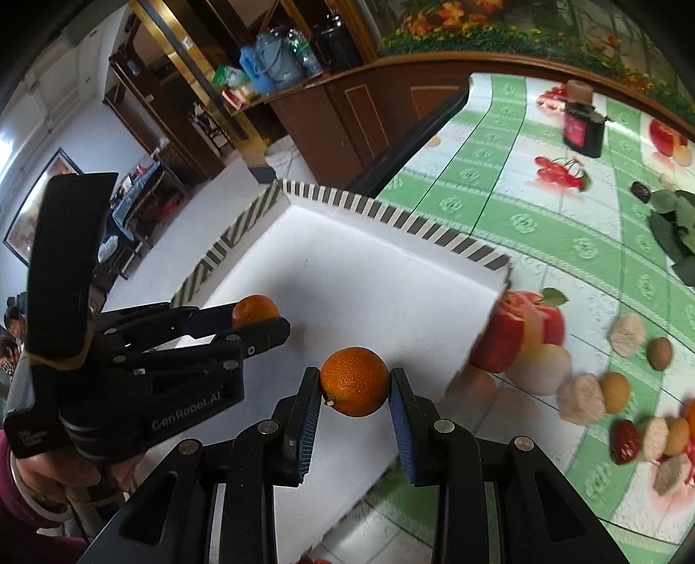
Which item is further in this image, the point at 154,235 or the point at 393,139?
the point at 154,235

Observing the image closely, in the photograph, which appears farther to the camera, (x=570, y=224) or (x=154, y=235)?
(x=154, y=235)

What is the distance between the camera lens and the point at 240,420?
0.581ft

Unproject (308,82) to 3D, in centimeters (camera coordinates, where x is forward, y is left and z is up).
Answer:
(92.0, 19.6, 106.9)

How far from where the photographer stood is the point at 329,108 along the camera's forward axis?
3.297ft

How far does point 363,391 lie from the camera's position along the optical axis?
0.10 metres

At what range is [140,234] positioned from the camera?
2.60 meters

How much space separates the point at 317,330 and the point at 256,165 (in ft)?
7.10

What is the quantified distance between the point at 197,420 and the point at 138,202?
3.69 m

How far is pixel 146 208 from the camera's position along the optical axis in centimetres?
263.2

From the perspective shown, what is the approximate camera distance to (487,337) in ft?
0.51

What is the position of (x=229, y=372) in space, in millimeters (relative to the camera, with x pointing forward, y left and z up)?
(99, 49, -26)

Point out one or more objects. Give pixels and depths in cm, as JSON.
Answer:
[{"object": "brighter orange", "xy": [354, 381], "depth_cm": 10.2}]

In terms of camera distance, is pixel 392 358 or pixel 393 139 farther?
pixel 393 139

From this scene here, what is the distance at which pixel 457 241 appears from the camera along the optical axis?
15.5 cm

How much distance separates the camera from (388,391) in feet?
0.37

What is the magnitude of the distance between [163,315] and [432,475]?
0.17 m

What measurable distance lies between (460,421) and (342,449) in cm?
7.3
